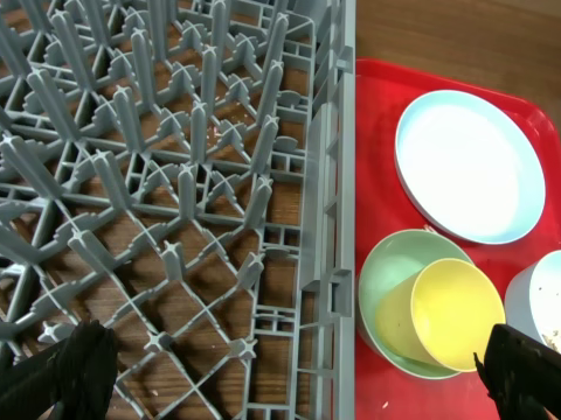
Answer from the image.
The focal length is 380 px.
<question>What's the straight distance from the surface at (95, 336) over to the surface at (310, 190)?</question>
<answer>Looks like 25.8 cm.</answer>
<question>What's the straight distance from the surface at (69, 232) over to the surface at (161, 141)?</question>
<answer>Looks like 10.9 cm.</answer>
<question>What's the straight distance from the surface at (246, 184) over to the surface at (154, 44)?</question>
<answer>Looks like 15.9 cm.</answer>
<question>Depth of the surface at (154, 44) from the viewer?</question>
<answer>The surface at (154, 44) sits about 36.1 cm away.</answer>
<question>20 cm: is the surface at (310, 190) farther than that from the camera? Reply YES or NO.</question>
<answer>YES</answer>
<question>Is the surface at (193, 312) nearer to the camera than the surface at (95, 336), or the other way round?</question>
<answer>The surface at (95, 336) is closest.</answer>
